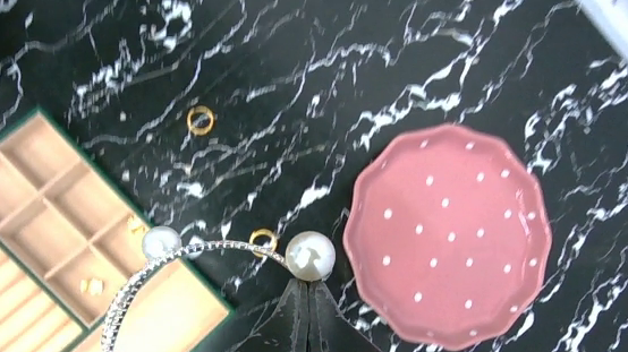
Which has the shorter real-world length, the pearl or the pink dotted plate at pixel (x=447, y=234)?
Answer:
the pearl
From the camera's view, to reach the pearl, which way must the pink dotted plate at pixel (x=447, y=234) travel horizontally?
Answer:
left
would the pink dotted plate at pixel (x=447, y=234) travel farther from the camera or closer to it on its way to the pearl?
Answer:
closer
The pearl stays where it is. Does the small green box at pixel (x=14, y=187) need to move up or down in the image to get there?
Answer:
down
From the camera's view, compared with the pearl, is the small green box at pixel (x=14, y=187) right or left?
Answer:
left
The pearl doesn't move, so does the small green box at pixel (x=14, y=187) have to travel farther from the camera or closer to the camera to get to it?
Answer:
closer
